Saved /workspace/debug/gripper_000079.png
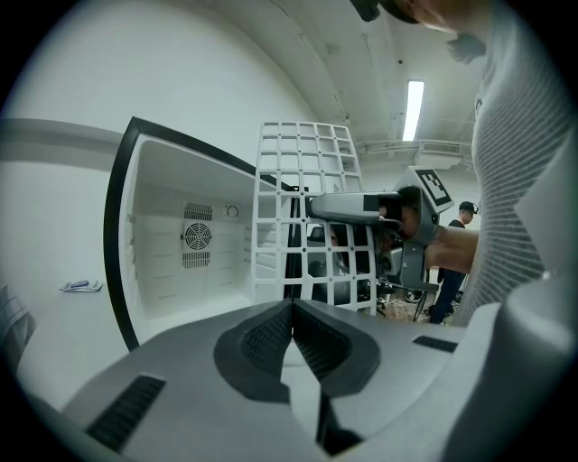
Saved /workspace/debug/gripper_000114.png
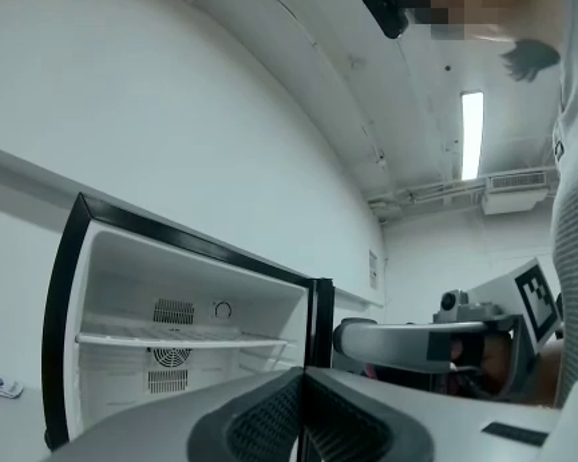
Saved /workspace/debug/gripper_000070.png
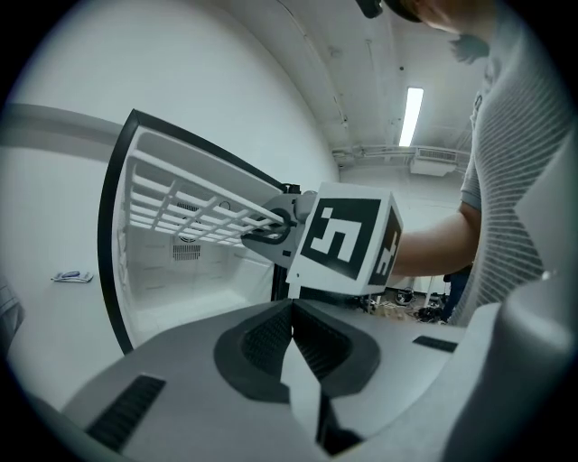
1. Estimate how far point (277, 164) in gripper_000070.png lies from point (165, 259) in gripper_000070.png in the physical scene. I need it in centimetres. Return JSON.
{"value_cm": 129.9}
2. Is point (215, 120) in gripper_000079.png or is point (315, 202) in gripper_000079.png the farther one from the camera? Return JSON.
{"value": "point (215, 120) in gripper_000079.png"}
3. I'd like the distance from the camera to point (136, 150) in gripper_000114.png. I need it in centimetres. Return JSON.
{"value_cm": 77.3}
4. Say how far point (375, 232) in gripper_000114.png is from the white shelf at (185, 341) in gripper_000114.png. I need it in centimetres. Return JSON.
{"value_cm": 338.8}
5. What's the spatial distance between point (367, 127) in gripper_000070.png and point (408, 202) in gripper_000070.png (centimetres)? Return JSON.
{"value_cm": 198.9}
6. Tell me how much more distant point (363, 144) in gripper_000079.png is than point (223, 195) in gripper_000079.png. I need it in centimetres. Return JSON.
{"value_cm": 203.7}
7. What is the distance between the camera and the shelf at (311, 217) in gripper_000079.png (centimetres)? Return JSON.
{"value_cm": 15.7}
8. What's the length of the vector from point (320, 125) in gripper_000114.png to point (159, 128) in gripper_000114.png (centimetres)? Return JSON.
{"value_cm": 177.8}
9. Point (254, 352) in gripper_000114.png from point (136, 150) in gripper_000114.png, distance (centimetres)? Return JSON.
{"value_cm": 94.8}
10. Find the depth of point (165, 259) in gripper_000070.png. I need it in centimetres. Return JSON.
{"value_cm": 31.8}
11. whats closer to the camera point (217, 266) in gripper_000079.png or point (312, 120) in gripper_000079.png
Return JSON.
{"value": "point (217, 266) in gripper_000079.png"}
